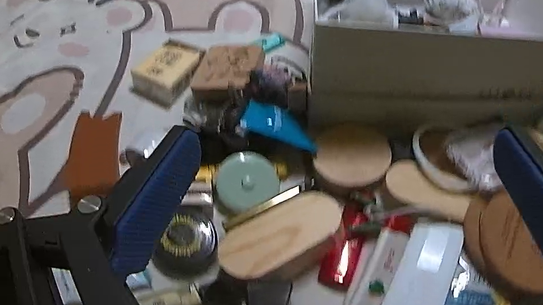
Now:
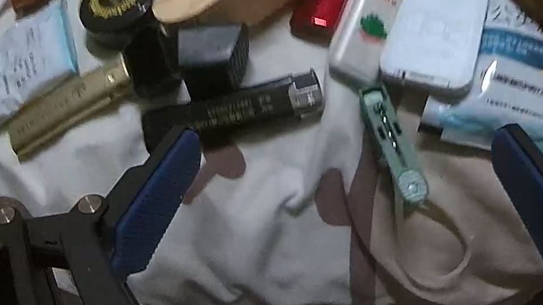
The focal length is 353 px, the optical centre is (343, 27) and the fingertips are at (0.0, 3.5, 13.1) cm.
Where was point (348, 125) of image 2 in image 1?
out of view
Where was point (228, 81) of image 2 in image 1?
out of view
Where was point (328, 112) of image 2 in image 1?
out of view
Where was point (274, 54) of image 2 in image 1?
[305, 294]
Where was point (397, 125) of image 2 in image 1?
out of view
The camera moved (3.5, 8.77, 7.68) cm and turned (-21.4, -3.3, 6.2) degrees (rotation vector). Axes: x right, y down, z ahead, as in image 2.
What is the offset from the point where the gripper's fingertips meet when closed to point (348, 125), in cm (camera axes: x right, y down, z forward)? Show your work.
In image 1: out of view, so can't triangulate
Depth ≈ 13.9 cm
Right of the camera = (x − centre x) × depth ÷ focal length = (348 − 343) × 13.9 ÷ 353 = 0.2 cm
Down from the camera = (y − centre y) × depth ÷ focal length = (125 − 27) × 13.9 ÷ 353 = 3.9 cm
Offset = (right, down, depth) − fingertips = (0.2, 3.9, 13.9) − (0.0, 3.5, 13.1) = (0.2, 0.4, 0.8) cm
If I closed now, would that point be between the fingertips? maybe
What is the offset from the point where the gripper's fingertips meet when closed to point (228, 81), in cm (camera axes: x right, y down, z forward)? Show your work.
In image 1: out of view, so can't triangulate
Depth ≈ 13.7 cm
Right of the camera ≈ -4.7 cm
Down from the camera ≈ 2.2 cm
Offset = (right, down, depth) − fingertips = (-4.7, 2.2, 13.7) − (0.0, 3.5, 13.1) = (-4.7, -1.3, 0.6) cm
If I closed now, would that point be between the fingertips? maybe
